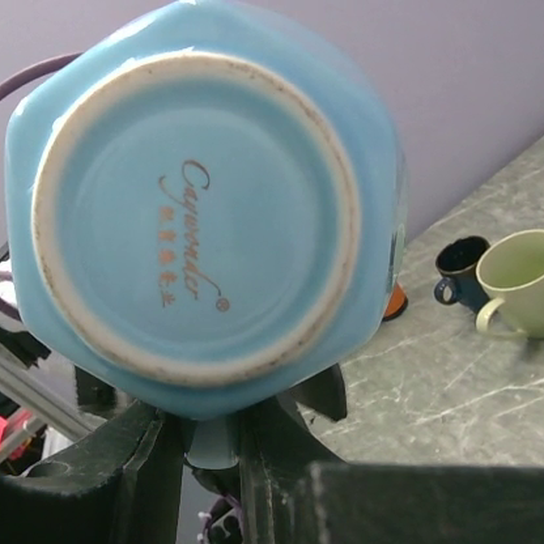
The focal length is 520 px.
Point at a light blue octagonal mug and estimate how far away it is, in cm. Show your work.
Pixel: (208, 208)
Edges: (18, 305), (386, 112)
Span in pixels = √((386 − 18)² + (305 − 112)²) = 416 px
True span ≈ 6.1 cm
Depth = focal length × true span / span in pixels = 520 × 6.1 / 416 = 7.6 cm
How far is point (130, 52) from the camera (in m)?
0.068
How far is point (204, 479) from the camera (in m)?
0.598
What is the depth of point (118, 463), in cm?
7.7
